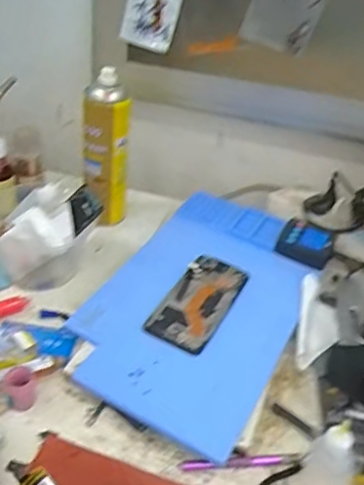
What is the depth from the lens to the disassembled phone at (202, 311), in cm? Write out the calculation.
Edges: (225, 263), (168, 344)
True span across the line of sight ≈ 11.7 cm
Span in pixels = sqrt((225 - 168)^2 + (344 - 263)^2) = 99 px
Focal length ≈ 550 px
Depth = focal length * true span / span in pixels = 550 * 11.7 / 99 = 65.0 cm
